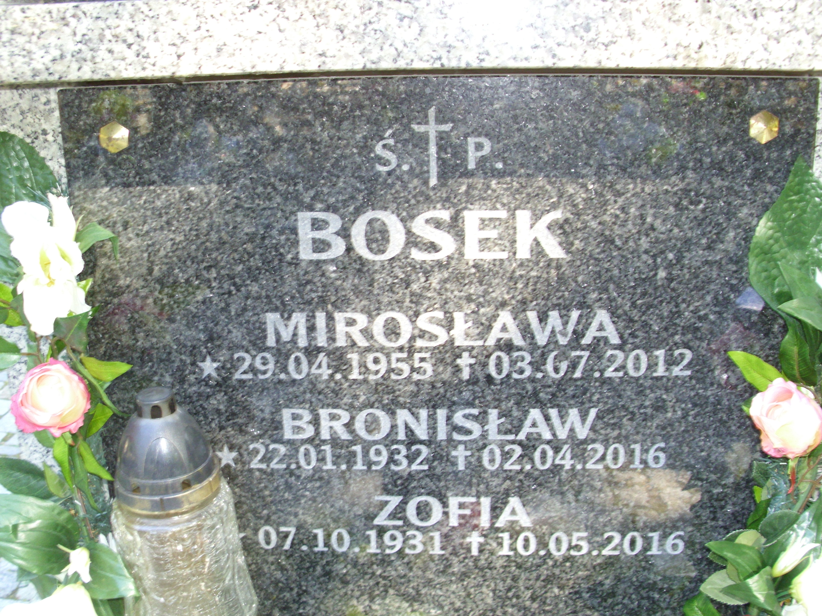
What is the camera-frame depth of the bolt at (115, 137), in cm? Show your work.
Edge pixels: (114, 121), (114, 153)
True span across the view ≈ 2.6 cm
Span in the image = 153 − 121 = 32 px
Focal length ≈ 920 px
Depth = focal length × true span ÷ span in the image = 920 × 2.6 ÷ 32 = 74.8 cm
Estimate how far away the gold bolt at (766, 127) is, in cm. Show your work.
Edge pixels: (762, 110), (762, 144)
True span across the view ≈ 2.7 cm
Span in the image = 144 − 110 = 34 px
Depth = focal length × true span ÷ span in the image = 920 × 2.7 ÷ 34 = 73.1 cm
